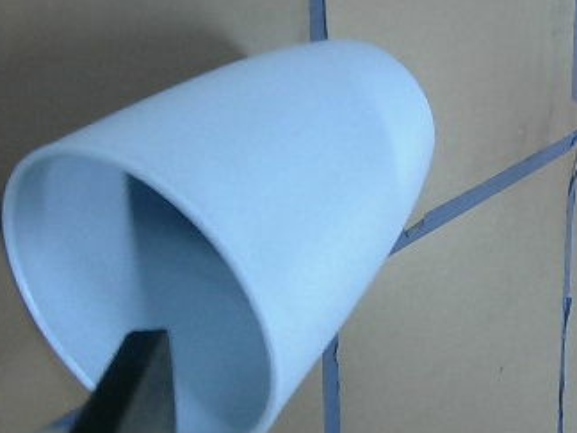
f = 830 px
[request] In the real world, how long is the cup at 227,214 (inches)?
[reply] 4.3 in.
